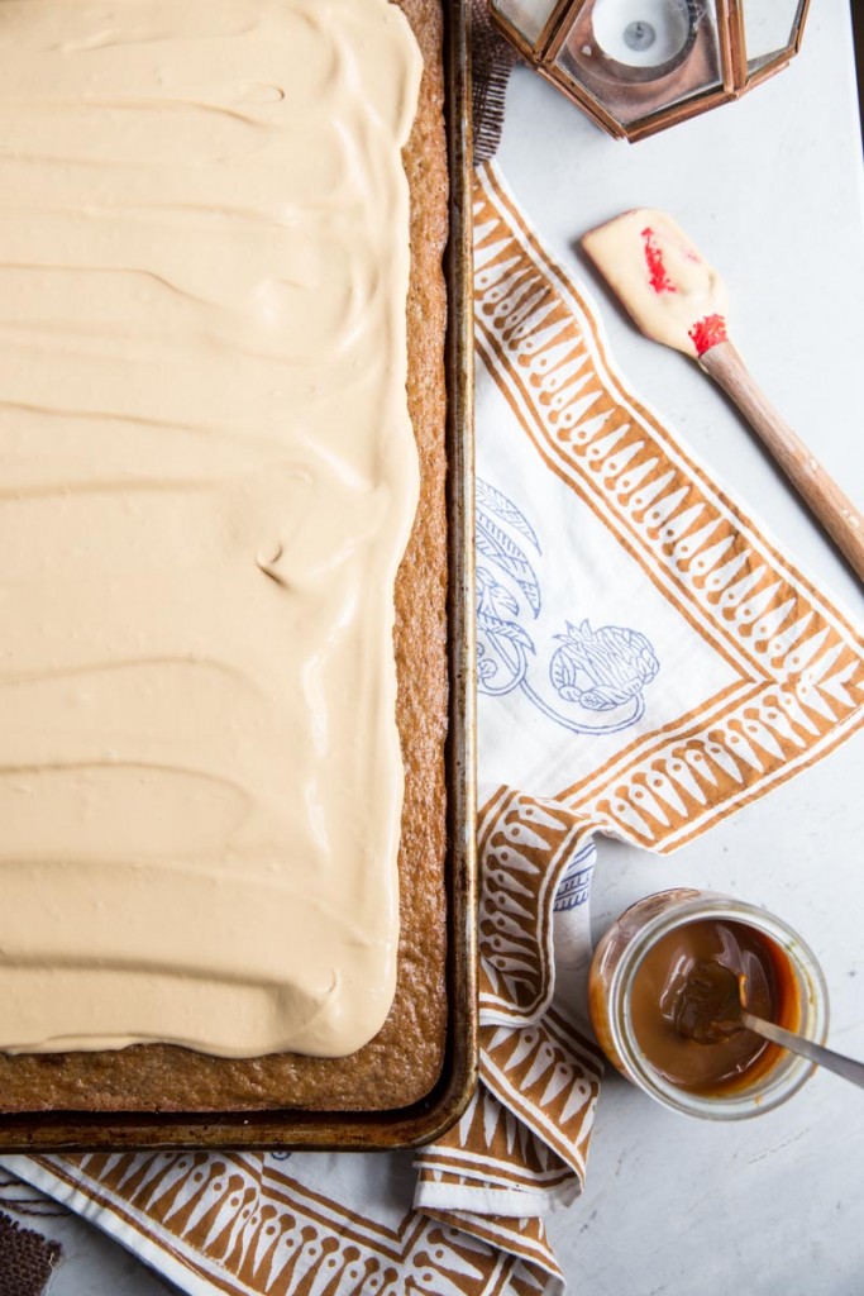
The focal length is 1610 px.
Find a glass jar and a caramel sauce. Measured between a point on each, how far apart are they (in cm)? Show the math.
Glass jar: at (625, 973), depth: about 56.7 cm
Caramel sauce: at (705, 1018), depth: about 57.6 cm
Difference in the image plane: about 3.5 cm
Depth difference = 57.6 - 56.7 = 0.9 cm
Total distance = sqrt(difference in the image plane^2 + depth difference^2) = sqrt(3.5^2 + 0.9^2) = 3.6 cm
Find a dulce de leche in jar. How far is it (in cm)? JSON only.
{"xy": [696, 1005], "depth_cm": 57.9}
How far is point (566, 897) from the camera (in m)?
0.603
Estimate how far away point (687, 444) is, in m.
0.640
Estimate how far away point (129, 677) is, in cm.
53.5
